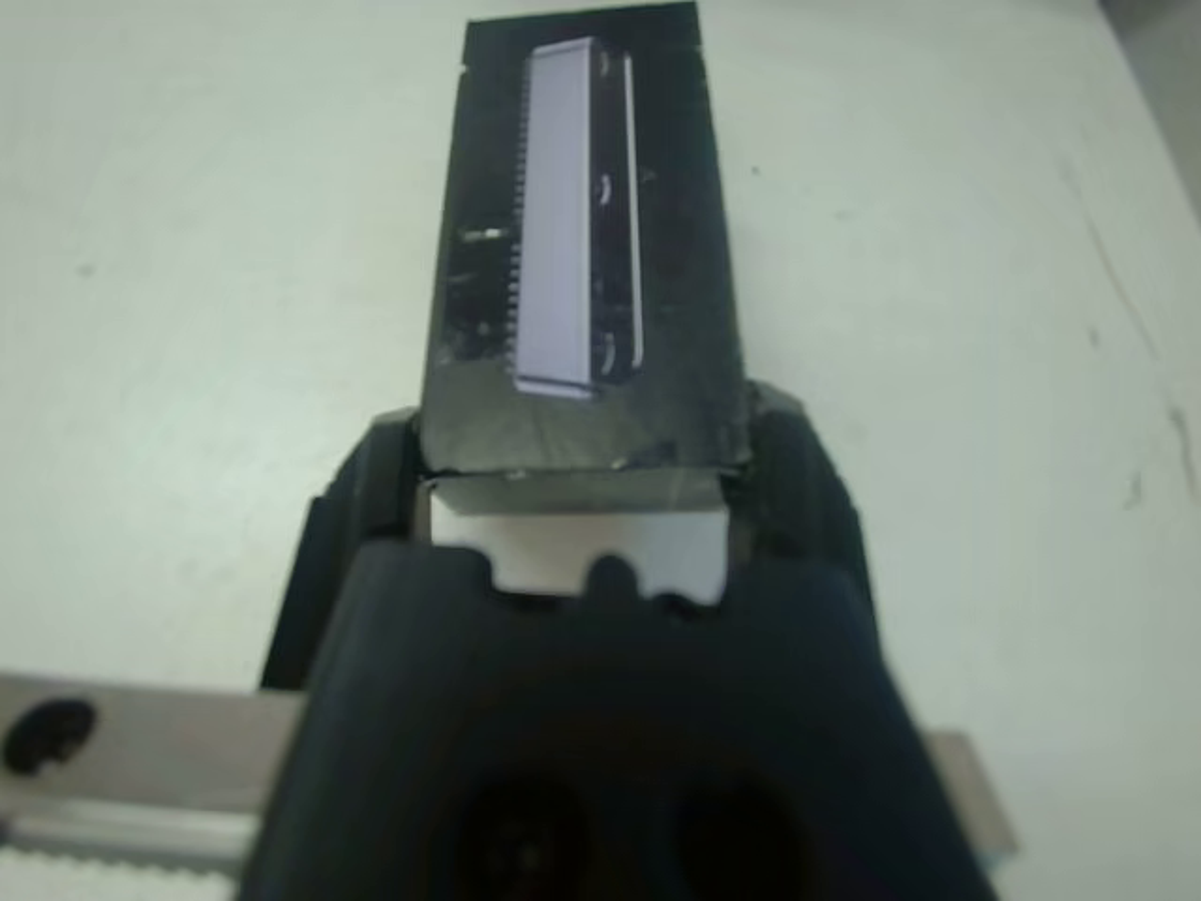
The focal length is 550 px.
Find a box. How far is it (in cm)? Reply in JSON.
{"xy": [586, 389], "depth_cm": 9.0}
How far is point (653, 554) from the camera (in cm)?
13.9
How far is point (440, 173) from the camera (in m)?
0.180
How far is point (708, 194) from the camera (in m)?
0.101
